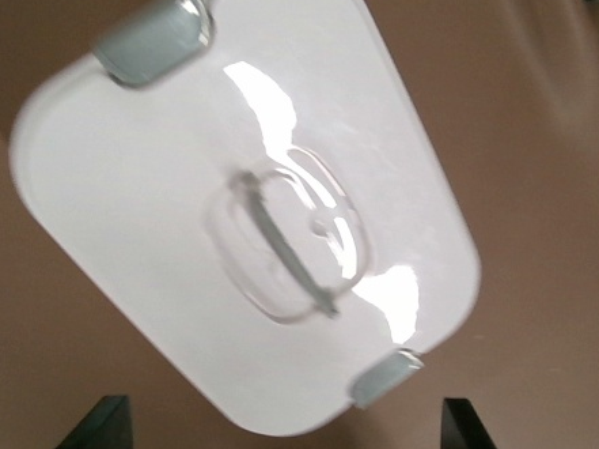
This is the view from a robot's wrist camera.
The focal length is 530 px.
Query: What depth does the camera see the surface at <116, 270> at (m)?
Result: Roughly 0.335 m.
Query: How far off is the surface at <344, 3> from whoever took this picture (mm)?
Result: 311 mm.
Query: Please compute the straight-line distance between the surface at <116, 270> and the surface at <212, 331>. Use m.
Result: My estimate is 0.081 m.
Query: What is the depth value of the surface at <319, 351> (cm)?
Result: Looks like 40.5 cm.
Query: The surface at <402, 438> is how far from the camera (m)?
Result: The surface at <402, 438> sits about 0.688 m away.
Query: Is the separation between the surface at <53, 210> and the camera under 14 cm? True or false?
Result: false
